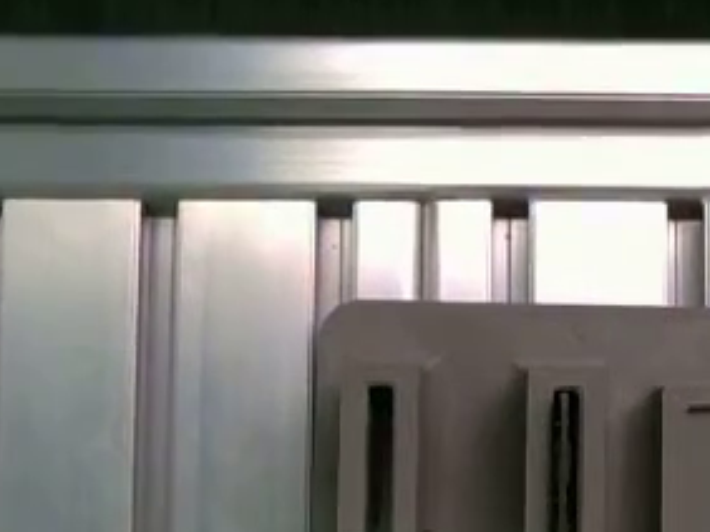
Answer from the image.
Query: distance camera the spot at [602, 64]
Tell me briefly.
Result: 0.226 metres.
Query: camera to the spot at [96, 505] distance pls
Tell me briefly.
Result: About 0.225 metres from the camera.
Query: What's the distance from my viewpoint to the spot at [285, 387]? Tell me briefly.
Result: About 0.224 metres from the camera.
Query: Distance, the spot at [552, 119] to the spot at [527, 205]? Tell me briefly.
Result: Around 0.021 metres, point to point.
